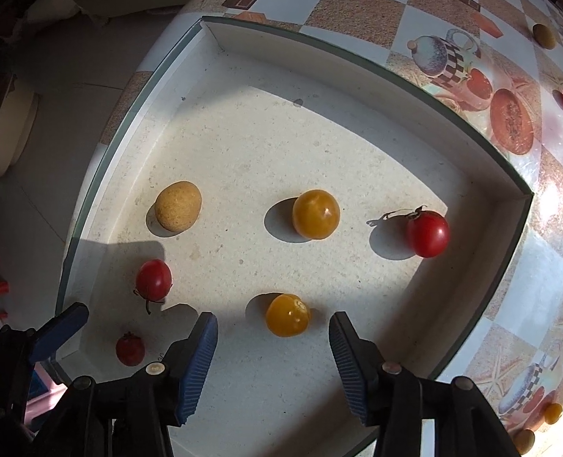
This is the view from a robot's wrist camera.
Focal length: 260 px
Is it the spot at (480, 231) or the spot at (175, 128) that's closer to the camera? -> The spot at (480, 231)
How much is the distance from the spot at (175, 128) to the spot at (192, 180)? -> 4.1cm
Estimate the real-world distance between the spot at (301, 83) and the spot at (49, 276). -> 149.6cm
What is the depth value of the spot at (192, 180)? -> 14.7cm
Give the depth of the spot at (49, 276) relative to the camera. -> 94.1cm
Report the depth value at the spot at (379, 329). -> 12.5cm
